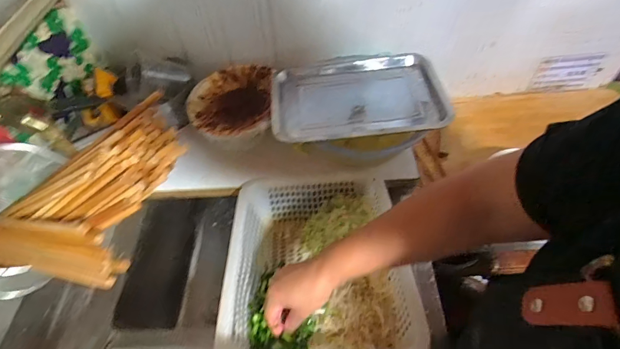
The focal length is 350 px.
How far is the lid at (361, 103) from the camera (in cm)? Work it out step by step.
Edge pixels: (270, 105), (443, 87)
Actual size ~ 31.9 cm
Size in the image = sqrt((443 - 270)**2 + (105 - 87)**2) = 174 px
Distance = focal length * actual size / size in the image = 350 * 31.9 / 174 = 64.2 cm
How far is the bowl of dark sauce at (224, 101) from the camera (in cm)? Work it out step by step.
Edge pixels: (186, 102), (270, 102)
Actual size ~ 17.2 cm
Size in the image = 270 - 186 = 84 px
Distance = focal length * actual size / size in the image = 350 * 17.2 / 84 = 71.7 cm
